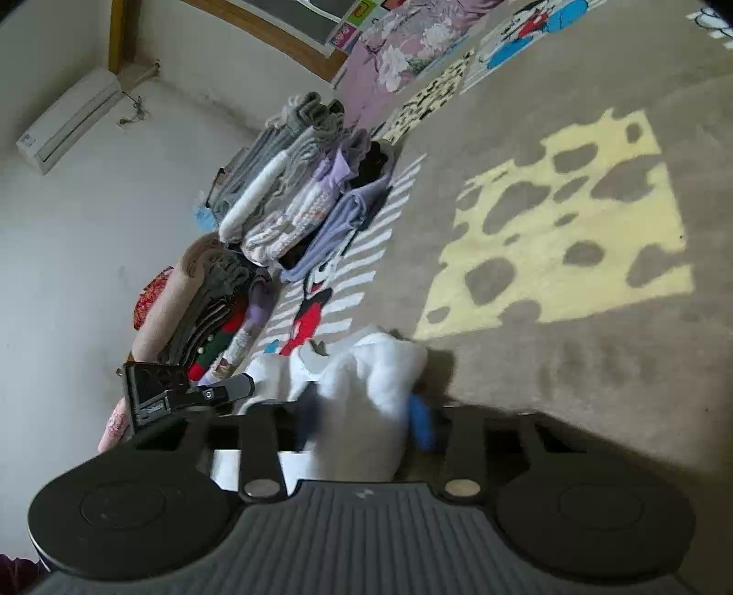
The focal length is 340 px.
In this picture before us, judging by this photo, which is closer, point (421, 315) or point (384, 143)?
point (421, 315)

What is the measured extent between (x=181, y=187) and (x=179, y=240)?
1.146 ft

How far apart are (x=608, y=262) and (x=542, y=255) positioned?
3.5 centimetres

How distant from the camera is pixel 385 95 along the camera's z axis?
1097 millimetres

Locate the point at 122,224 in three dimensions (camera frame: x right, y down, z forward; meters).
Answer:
(-1.361, -0.480, 1.548)

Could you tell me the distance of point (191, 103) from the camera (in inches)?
73.22

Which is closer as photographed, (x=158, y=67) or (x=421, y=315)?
(x=421, y=315)

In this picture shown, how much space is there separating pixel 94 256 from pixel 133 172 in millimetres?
568

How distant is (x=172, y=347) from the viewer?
1.847ft

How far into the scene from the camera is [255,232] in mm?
498

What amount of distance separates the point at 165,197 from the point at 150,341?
1581 millimetres

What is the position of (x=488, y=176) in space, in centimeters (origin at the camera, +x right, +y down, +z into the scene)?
(8.5, -8.9, 20.6)

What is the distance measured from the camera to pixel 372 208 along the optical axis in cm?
38.0

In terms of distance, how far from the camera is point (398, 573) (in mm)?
34

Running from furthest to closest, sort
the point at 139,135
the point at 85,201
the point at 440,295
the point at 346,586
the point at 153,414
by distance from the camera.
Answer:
the point at 139,135
the point at 85,201
the point at 153,414
the point at 440,295
the point at 346,586

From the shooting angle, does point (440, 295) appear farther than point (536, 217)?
Yes

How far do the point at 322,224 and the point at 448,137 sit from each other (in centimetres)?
21.6

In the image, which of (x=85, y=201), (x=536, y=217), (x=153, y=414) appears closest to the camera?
(x=536, y=217)

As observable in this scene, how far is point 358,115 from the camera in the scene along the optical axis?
4.322 ft

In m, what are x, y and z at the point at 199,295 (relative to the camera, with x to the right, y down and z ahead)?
(-0.276, -0.024, 0.533)

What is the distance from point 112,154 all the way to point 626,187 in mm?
2385

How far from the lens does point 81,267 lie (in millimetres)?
1394

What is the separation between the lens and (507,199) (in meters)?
0.175
